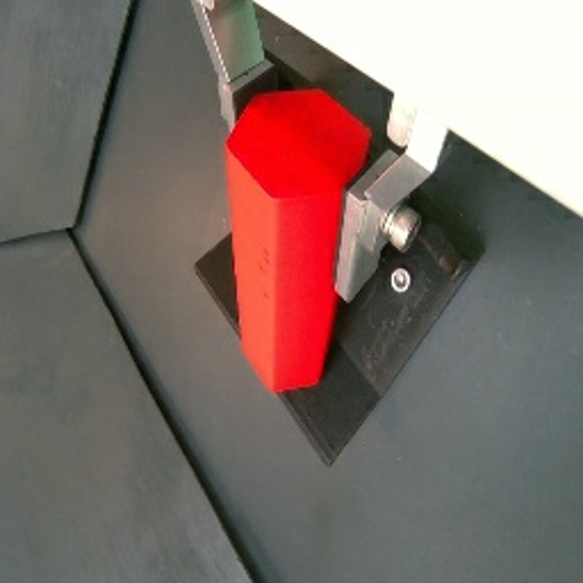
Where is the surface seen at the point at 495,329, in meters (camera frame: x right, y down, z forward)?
(0.100, 0.013, 0.167)

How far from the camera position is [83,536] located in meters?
0.265

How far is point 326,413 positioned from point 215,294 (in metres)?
0.083

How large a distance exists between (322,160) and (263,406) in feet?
0.539

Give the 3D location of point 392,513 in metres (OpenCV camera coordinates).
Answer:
(0.062, 0.096, 0.203)

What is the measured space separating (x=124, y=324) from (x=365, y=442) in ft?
0.778

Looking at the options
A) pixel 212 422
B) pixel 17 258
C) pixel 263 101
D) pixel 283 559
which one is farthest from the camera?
pixel 17 258

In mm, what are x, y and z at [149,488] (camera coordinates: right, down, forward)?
(-106, 116, 276)

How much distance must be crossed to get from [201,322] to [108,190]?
5.63 inches

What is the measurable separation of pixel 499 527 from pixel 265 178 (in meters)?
0.171

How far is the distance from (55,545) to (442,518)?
0.893 ft

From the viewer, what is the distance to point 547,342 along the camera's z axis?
15.7 cm

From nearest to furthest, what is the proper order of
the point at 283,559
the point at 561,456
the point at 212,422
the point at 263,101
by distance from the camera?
the point at 263,101, the point at 561,456, the point at 283,559, the point at 212,422

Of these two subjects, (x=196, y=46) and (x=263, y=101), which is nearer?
(x=263, y=101)

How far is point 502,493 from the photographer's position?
17.1 cm

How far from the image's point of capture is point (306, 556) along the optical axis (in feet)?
0.783

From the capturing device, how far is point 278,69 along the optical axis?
0.173 meters

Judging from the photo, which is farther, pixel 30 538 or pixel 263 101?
pixel 30 538

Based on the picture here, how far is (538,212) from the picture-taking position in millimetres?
155

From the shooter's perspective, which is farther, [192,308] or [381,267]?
[192,308]

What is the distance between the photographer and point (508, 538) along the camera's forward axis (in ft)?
0.562

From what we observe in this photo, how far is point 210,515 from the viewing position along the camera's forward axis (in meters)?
0.268

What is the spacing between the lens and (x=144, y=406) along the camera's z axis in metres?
0.299
